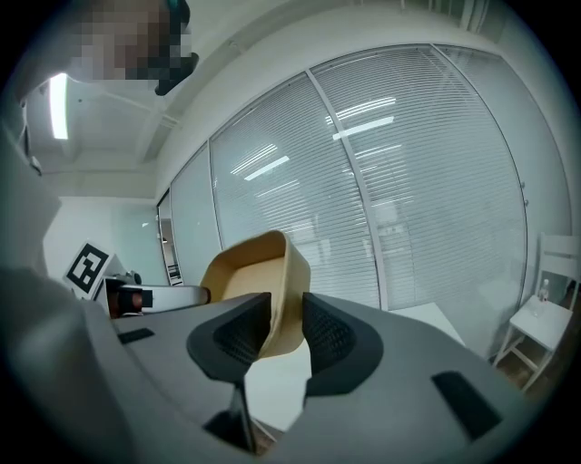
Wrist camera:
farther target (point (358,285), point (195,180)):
Point (195,180)
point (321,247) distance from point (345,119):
73 cm
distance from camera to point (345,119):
61 cm
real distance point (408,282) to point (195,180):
188 cm
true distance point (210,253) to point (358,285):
119 cm
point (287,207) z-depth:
80 cm
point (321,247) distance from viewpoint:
73 cm
